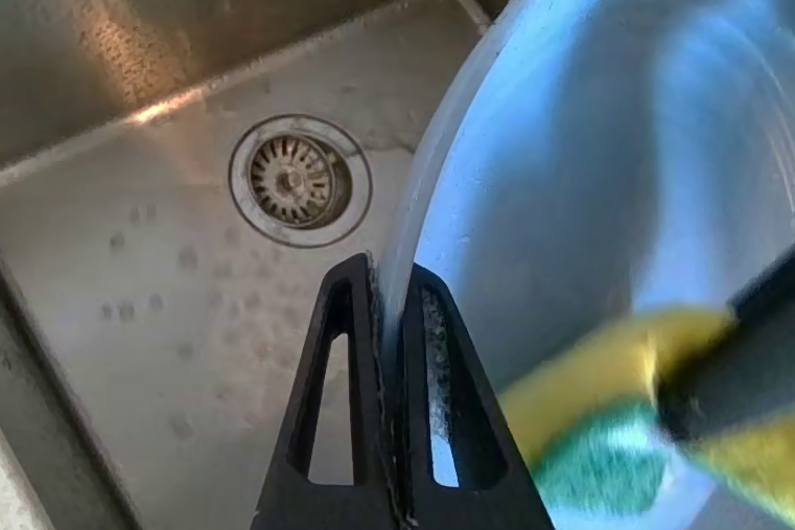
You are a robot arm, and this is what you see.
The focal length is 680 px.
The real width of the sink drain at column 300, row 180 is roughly 11 centimeters.
